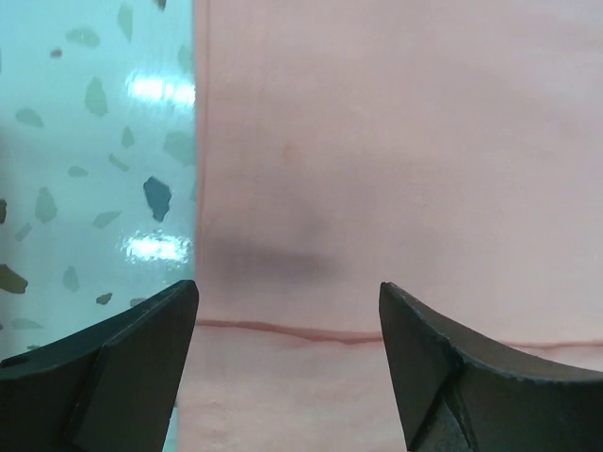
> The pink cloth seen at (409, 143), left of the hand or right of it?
right
